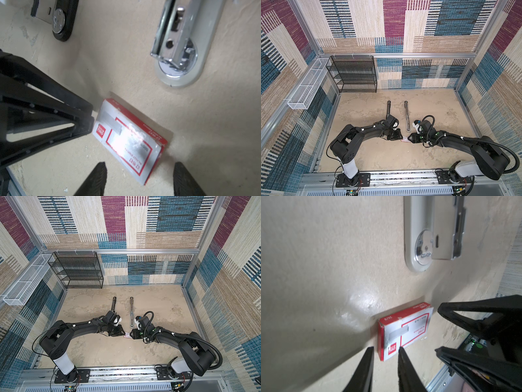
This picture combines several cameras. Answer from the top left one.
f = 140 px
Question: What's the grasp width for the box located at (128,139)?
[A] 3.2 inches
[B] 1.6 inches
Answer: [B]

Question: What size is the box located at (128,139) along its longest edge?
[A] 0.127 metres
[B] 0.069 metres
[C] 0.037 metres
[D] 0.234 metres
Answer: [B]

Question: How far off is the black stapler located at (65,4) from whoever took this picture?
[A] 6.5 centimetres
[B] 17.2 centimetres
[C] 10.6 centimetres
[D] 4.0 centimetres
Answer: [B]

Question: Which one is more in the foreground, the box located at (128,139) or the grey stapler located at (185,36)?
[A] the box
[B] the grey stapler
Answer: [B]

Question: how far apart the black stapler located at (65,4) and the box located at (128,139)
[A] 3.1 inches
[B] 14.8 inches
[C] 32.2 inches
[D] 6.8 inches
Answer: [D]

